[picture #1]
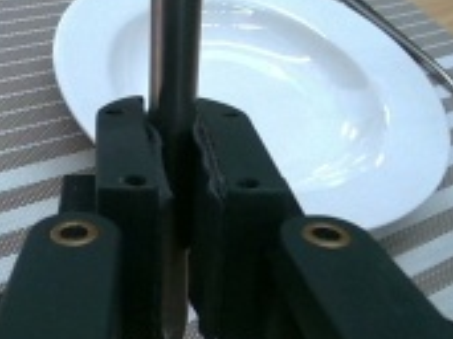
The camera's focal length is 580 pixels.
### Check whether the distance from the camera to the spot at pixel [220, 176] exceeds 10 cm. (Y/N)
N.

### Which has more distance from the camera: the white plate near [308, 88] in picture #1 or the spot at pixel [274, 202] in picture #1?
Comparing how far the spot at pixel [274, 202] in picture #1 and the white plate near [308, 88] in picture #1 are from the camera, the farther is the white plate near [308, 88] in picture #1.

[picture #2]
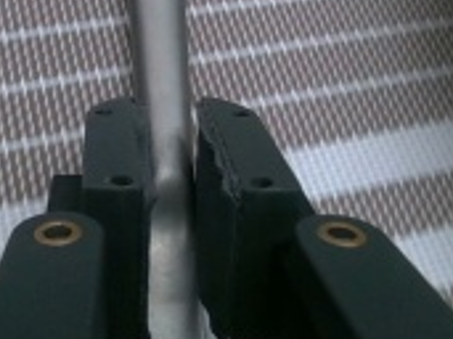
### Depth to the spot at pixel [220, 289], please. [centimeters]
The distance from the camera to the spot at pixel [220, 289] comes out to 8.5 cm.

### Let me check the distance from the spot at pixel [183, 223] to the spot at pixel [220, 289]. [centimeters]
A straight line from the spot at pixel [183, 223] to the spot at pixel [220, 289] would be 1.8 cm long.

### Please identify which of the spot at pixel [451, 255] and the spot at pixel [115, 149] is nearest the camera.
When the spot at pixel [451, 255] and the spot at pixel [115, 149] are compared by distance to the camera, the closer is the spot at pixel [115, 149].

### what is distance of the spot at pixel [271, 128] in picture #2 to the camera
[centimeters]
The distance from the camera to the spot at pixel [271, 128] in picture #2 is 12.6 cm.

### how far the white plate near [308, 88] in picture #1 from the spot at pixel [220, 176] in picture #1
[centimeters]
Straight-line distance, the white plate near [308, 88] in picture #1 to the spot at pixel [220, 176] in picture #1: 28.1 cm.

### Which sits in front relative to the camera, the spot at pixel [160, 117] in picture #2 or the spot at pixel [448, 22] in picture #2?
When the spot at pixel [160, 117] in picture #2 and the spot at pixel [448, 22] in picture #2 are compared by distance to the camera, the closer is the spot at pixel [160, 117] in picture #2.

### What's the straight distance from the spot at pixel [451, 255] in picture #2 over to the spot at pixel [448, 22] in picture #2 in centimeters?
In the real scene, the spot at pixel [451, 255] in picture #2 and the spot at pixel [448, 22] in picture #2 are separated by 5.9 cm, point to point.

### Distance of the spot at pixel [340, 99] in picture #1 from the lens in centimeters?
The distance between the lens and the spot at pixel [340, 99] in picture #1 is 35.0 cm.

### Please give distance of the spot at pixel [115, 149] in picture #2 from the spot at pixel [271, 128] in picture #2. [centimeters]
Between the spot at pixel [115, 149] in picture #2 and the spot at pixel [271, 128] in picture #2, the distance is 4.8 cm.

